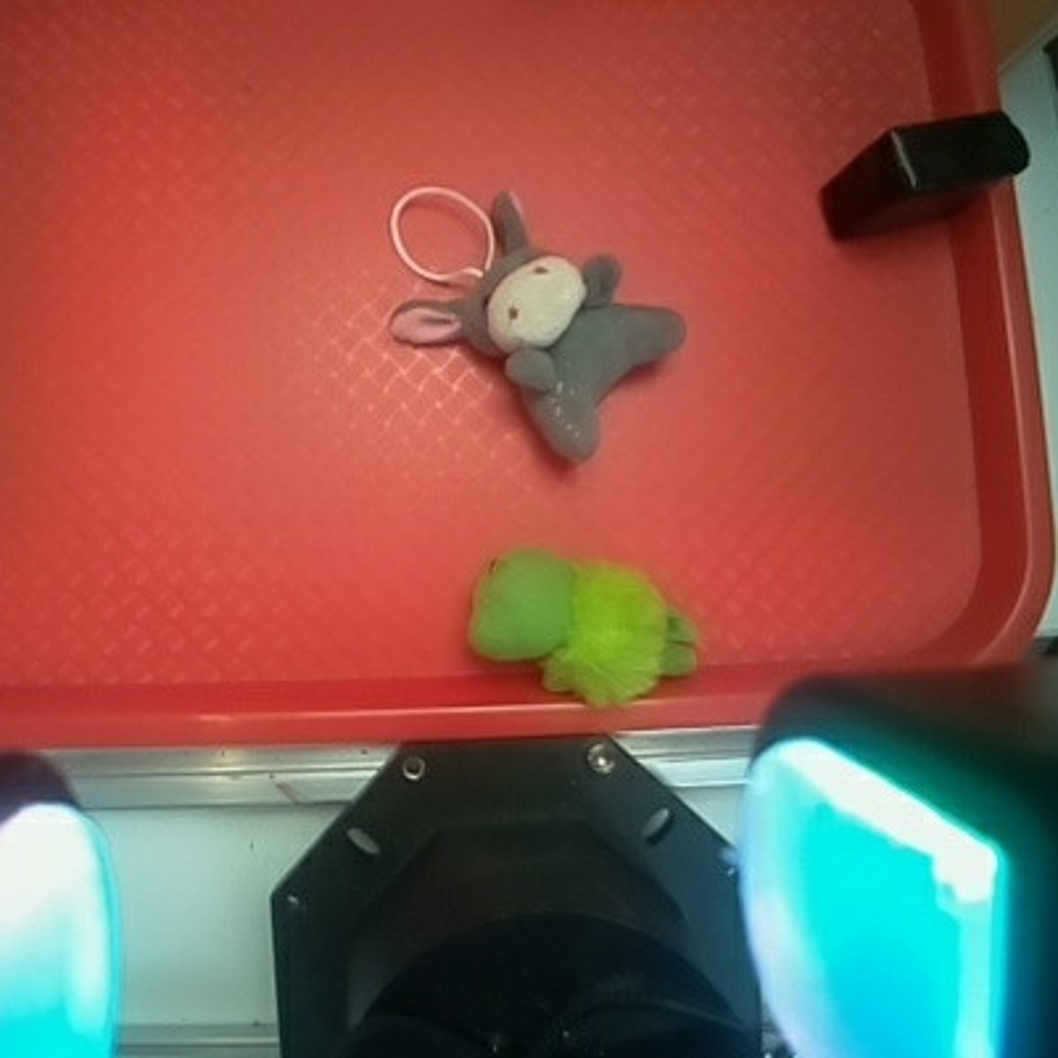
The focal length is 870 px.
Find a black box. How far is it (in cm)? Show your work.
Position in the image: (922, 175)
Edges: (822, 201), (1027, 142)
Size in the image = √((1027 − 822)² + (201 − 142)²) = 213 px
Physical size ≈ 6.6 cm
Depth = focal length × physical size / size in the image = 870 × 6.6 / 213 = 27.0 cm
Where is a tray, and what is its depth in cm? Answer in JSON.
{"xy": [167, 381], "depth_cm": 30.0}
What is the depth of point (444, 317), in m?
0.299
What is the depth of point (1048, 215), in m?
0.317
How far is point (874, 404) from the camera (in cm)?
30.4
